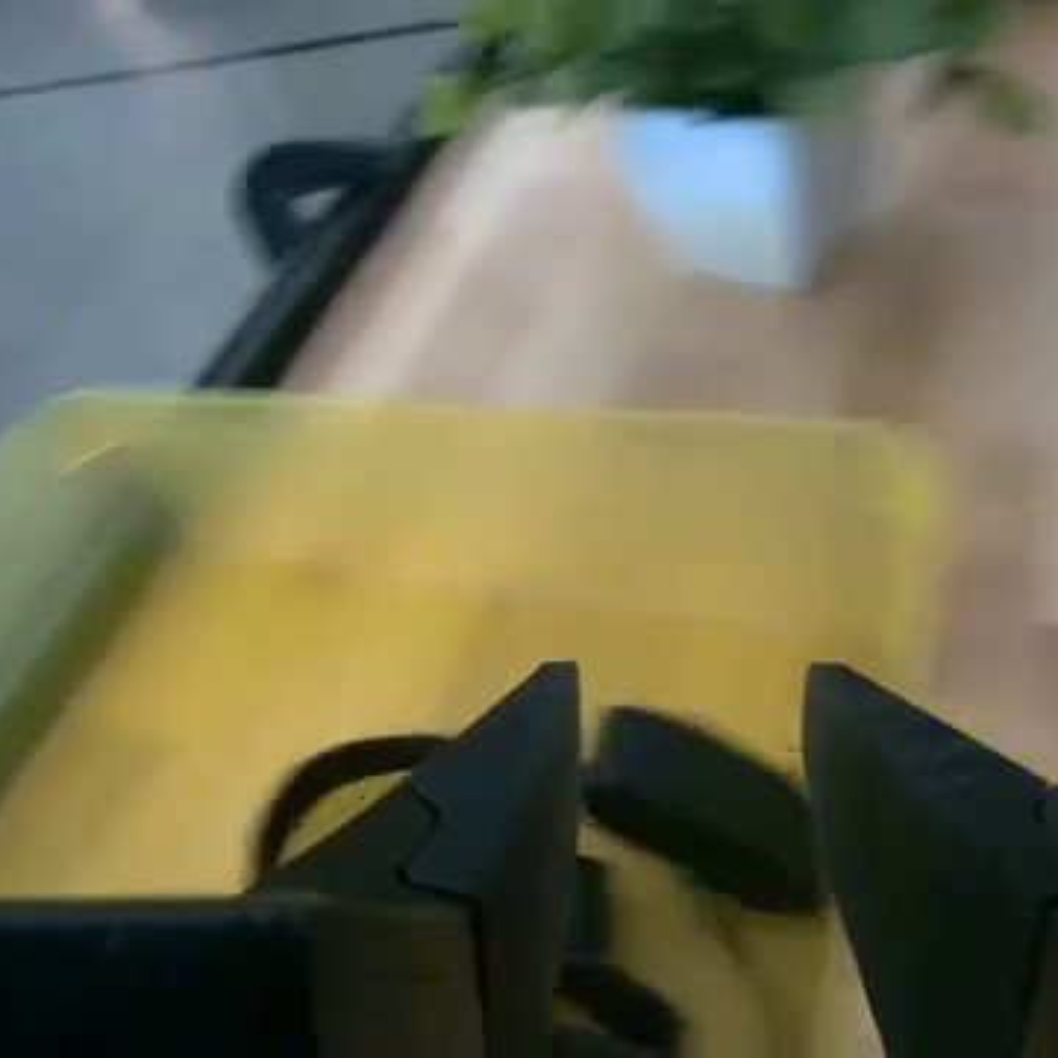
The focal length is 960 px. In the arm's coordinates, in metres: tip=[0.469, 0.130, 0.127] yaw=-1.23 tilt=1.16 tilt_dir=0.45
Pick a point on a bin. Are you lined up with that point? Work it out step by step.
Bin: pixel (398, 559)
Going straight down, the gripper lands at: (799, 1025)
Gap right in the picture ≈ -0.097 m
Gap up in the picture ≈ 0.130 m
Picture right, in the arm's axes = (cos(yaw), sin(yaw)) = (cos(-1.23), sin(-1.23)) = (0.334, -0.942)
Picture up, in the arm's axes = (-sin(yaw), cos(yaw)) = (0.942, 0.334)
Move = gap right * picture right + gap up * picture up = -0.097 * (0.334, -0.942) + 0.130 * (0.942, 0.334) = (0.090, 0.135) m
Target = tip + move = (0.469, 0.130) + (0.090, 0.135) = (0.559, 0.265) m
Length of the move = sqrt(0.090^2 + 0.135^2) = 0.162 m
Lined up (within 0.02 m)? 0.162 >= 0.02, so no
